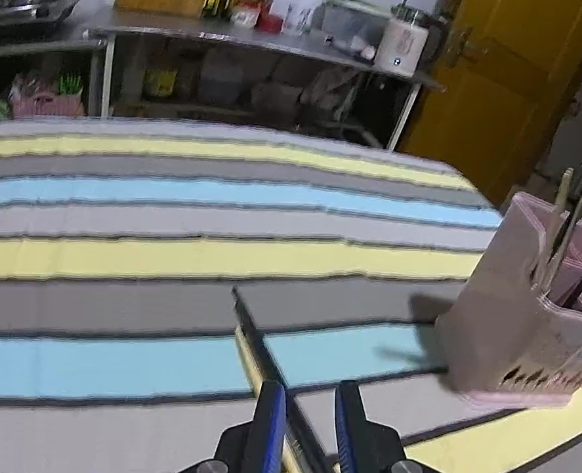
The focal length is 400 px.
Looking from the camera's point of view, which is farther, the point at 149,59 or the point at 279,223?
the point at 149,59

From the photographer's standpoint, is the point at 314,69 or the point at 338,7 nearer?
the point at 338,7

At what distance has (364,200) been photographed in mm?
490

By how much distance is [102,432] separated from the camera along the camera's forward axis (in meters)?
0.195

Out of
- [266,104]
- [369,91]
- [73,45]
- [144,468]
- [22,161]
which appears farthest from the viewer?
[369,91]

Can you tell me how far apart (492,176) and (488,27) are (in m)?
0.812

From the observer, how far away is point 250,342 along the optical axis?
27.7 cm

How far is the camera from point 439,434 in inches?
9.73

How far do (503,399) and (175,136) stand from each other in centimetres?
47.4

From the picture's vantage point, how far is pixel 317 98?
1.569m

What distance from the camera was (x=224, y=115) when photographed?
149.1 centimetres

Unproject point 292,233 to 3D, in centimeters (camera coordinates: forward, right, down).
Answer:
(39.1, 0.2, -0.3)

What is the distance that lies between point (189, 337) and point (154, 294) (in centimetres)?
4.7

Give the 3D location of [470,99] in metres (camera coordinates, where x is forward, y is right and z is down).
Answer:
(1.510, 0.739, -0.598)

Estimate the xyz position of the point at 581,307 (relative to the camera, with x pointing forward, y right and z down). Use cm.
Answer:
(25.4, 22.8, 4.9)

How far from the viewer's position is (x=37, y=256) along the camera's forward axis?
285mm

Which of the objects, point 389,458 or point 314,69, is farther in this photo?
point 314,69

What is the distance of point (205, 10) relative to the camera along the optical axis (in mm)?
1300

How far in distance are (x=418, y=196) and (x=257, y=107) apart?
43.69 inches

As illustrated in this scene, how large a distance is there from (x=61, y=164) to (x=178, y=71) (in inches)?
44.00

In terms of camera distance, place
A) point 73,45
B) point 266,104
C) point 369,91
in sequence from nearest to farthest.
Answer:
point 73,45, point 266,104, point 369,91

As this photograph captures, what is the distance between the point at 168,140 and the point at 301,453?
0.407 m

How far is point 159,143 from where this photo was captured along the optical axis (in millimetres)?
480
